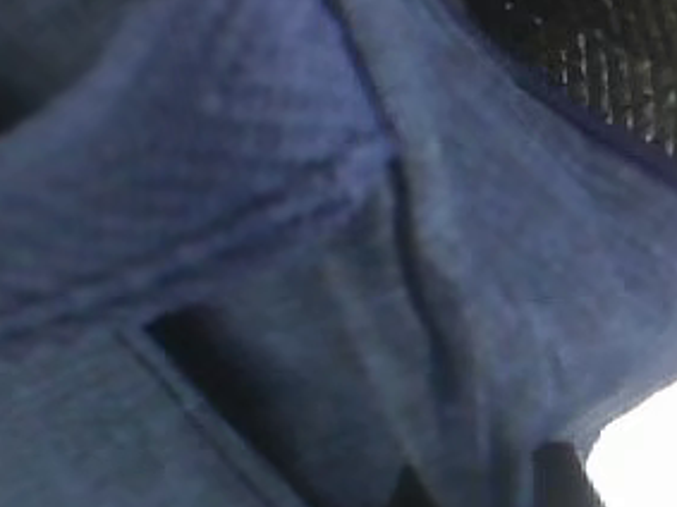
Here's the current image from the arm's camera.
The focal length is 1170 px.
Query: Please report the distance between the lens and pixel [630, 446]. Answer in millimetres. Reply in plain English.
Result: 364 mm, roughly.
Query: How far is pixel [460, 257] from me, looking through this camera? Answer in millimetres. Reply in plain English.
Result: 99 mm.
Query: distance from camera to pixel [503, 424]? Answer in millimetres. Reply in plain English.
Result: Looks like 105 mm.
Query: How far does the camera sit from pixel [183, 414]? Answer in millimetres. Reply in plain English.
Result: 126 mm from the camera.
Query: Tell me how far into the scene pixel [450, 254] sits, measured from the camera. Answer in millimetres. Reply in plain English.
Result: 98 mm or so.
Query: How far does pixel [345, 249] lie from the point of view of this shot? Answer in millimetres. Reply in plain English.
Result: Approximately 99 mm.
